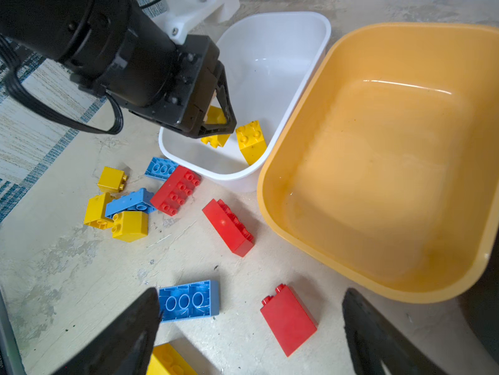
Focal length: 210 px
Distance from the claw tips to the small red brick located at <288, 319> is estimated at 10.7 centimeters.
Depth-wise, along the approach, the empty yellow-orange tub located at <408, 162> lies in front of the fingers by 15.1 centimeters.
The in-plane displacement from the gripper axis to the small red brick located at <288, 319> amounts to 3.1 centimeters to the right and 8.8 centimeters down.
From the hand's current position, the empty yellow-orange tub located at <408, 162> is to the right.
